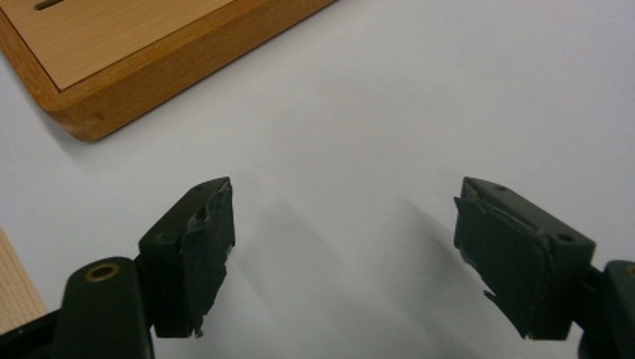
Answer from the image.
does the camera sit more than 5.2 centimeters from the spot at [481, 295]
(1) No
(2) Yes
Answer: 2
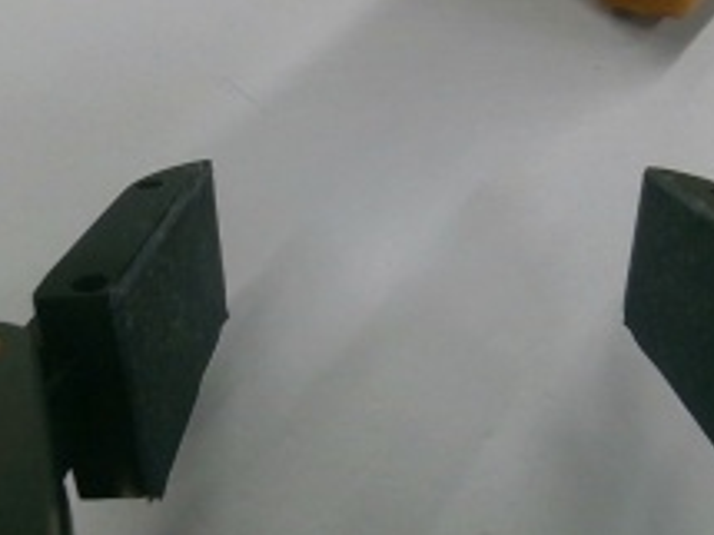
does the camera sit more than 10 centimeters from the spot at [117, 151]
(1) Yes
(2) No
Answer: 1
